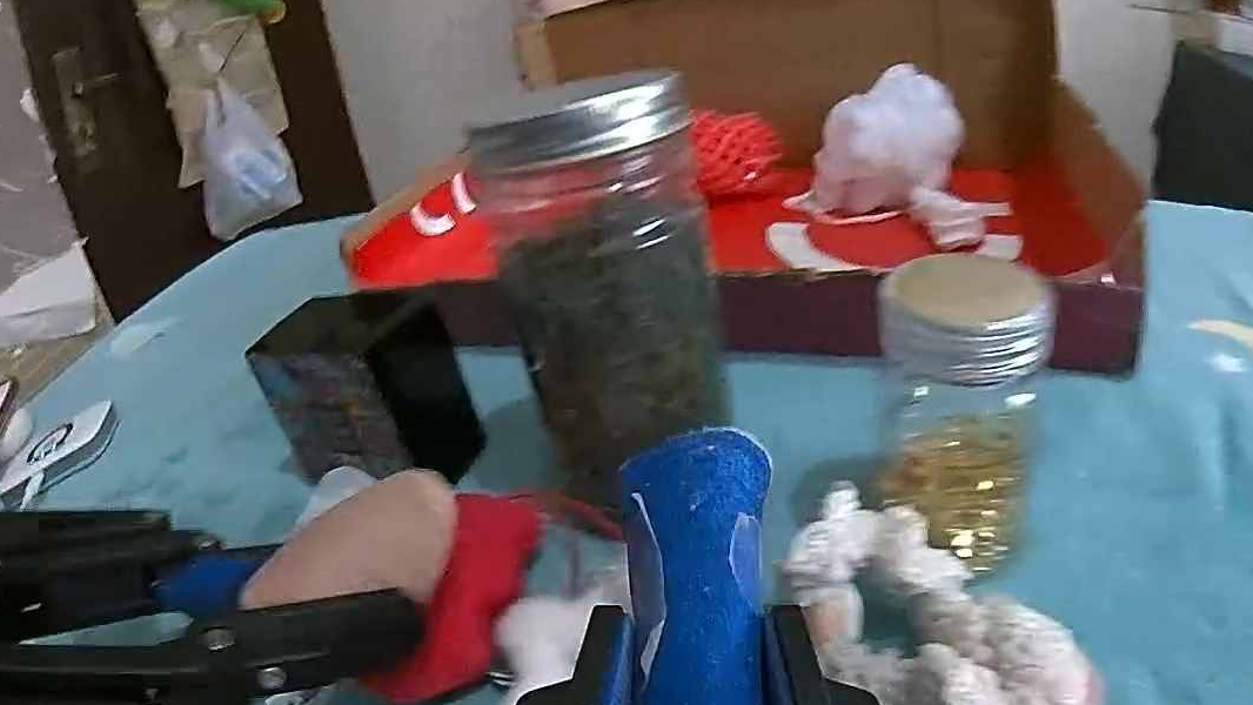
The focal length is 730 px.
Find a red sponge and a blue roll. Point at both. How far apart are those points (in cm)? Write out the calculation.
Red sponge: at (497, 529), depth ~ 19.8 cm
Blue roll: at (694, 492), depth ~ 13.3 cm
Offset across the image ~ 5.7 cm
Depth offset = 19.8 - 13.3 = 6.5 cm
Distance = sqrt(offset across the image**2 + depth offset**2) = sqrt(5.7**2 + 6.5**2) = 8.6 cm
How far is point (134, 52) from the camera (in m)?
0.94
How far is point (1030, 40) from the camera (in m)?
0.37
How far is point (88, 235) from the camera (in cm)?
94.6
